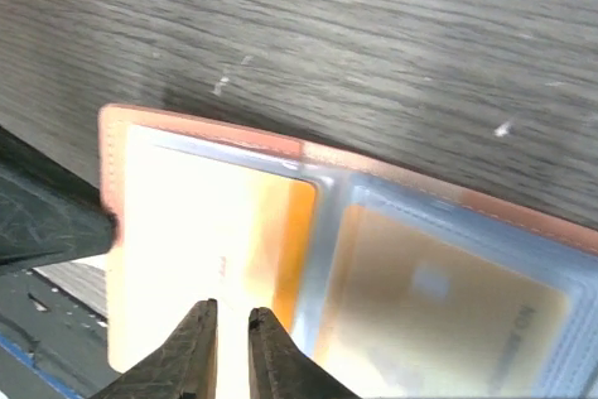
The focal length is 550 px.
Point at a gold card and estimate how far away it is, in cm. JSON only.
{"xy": [439, 327], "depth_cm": 13.2}
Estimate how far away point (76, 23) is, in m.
0.18
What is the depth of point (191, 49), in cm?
16.2
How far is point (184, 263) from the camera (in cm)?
17.1
